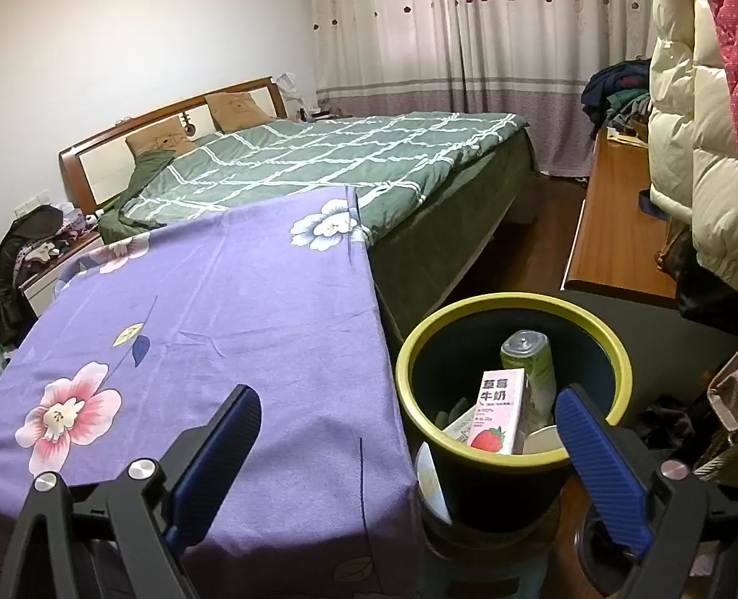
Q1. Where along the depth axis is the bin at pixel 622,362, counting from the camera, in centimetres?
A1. 31.1 cm

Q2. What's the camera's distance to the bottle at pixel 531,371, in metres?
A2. 0.394 m

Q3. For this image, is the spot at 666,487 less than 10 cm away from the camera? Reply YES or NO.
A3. YES

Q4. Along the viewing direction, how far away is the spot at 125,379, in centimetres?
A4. 34.8 cm

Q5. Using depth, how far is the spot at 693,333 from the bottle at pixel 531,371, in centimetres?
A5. 43.8 cm

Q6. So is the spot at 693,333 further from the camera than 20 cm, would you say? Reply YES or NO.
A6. YES

